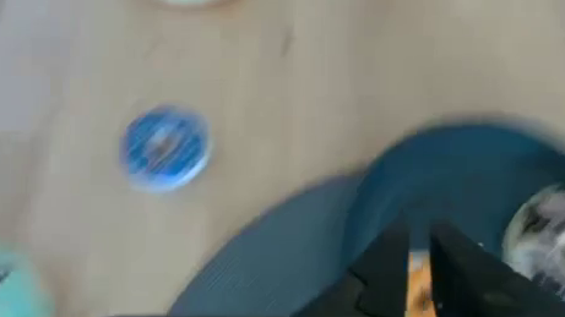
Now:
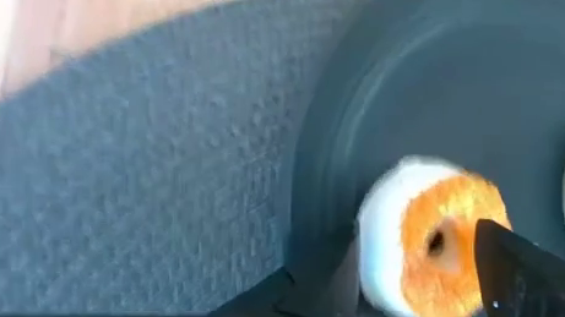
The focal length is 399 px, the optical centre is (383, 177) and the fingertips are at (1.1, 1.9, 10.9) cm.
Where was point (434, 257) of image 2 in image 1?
[424, 309]
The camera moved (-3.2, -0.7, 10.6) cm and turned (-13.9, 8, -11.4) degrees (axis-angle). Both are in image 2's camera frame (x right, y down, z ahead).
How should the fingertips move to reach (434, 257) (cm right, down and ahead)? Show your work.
Same point in image 1: (424, 309)
Lens distortion: small
Without the rotation = (424, 309) rotated by (13.9, -8, 11.4) degrees = (351, 208)
Parallax in x = 351 - 434 = -83 px
Pixels from centre = 351 - 383 = -32 px
Depth = (focal length · move right - pixels from centre · move ahead) / parallax = (399 · (-3.2) - (-32) · 10.6) / (-83) = (-1276.8 - (-339.2)) / (-83) = -937.6 / (-83) = 11.3 cm
Right of the camera = (x - centre x) · depth / focal length = (434 - 383) · 11.3 / 399 = 1.4 cm
Down from the camera = (y - centre y) · depth / focal length = (257 - 177) · 11.3 / 399 = 2.3 cm
From the fingertips = (right, down, depth) - fingertips = (1.4, 2.3, 11.3) - (1.1, 1.9, 10.9) = (0.3, 0.4, 0.4) cm
Between the fingers? yes
